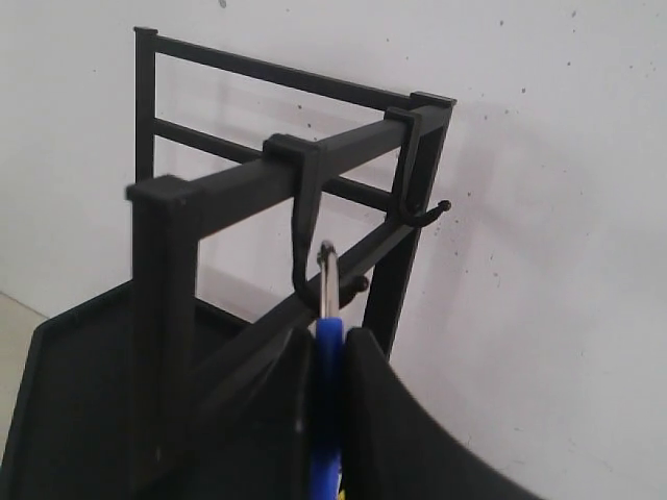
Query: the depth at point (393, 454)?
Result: 7.0 cm
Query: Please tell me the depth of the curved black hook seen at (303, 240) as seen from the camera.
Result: 15.1 cm
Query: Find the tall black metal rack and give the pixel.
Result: (163, 314)
